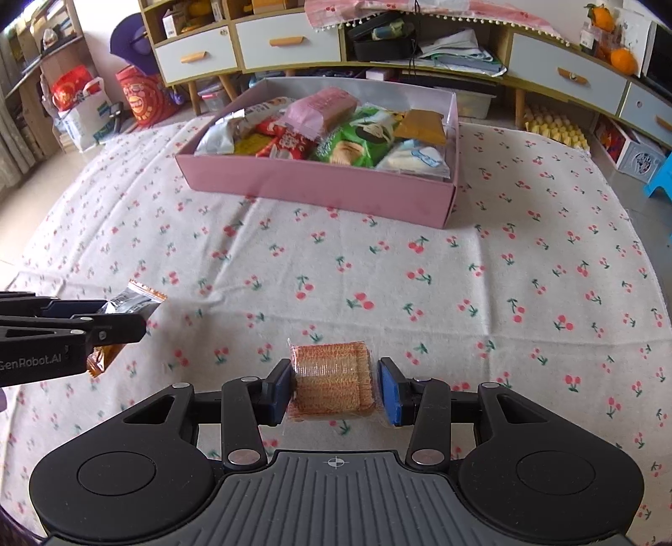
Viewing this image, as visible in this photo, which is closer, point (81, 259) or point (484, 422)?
point (484, 422)

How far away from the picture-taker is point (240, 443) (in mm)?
61

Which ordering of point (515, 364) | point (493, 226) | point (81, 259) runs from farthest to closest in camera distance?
point (81, 259) → point (493, 226) → point (515, 364)

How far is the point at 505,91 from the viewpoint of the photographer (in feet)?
2.809

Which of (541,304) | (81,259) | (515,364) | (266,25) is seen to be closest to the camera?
(515,364)

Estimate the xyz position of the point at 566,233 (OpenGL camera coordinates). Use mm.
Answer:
(206, 51, -224)

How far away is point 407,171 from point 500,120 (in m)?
1.038

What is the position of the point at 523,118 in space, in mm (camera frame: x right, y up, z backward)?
(665, 615, -857)

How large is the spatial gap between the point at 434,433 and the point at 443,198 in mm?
182

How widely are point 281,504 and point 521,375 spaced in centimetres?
17.4

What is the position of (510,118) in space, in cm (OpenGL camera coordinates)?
(64.4, 64.1, -91.3)

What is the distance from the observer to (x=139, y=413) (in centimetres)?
6.8

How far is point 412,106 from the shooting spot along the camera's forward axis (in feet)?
1.055

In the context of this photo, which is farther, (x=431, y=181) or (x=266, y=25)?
(x=266, y=25)

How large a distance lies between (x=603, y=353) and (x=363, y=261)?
195 millimetres

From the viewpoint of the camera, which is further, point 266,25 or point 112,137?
point 112,137

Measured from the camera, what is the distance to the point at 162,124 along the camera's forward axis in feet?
3.745

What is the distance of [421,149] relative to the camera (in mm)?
209

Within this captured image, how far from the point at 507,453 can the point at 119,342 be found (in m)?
0.178

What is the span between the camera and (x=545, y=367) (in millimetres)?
166

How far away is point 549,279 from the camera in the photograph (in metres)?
0.201

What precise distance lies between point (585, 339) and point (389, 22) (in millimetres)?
969

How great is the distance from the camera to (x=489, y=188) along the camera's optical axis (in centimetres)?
25.9
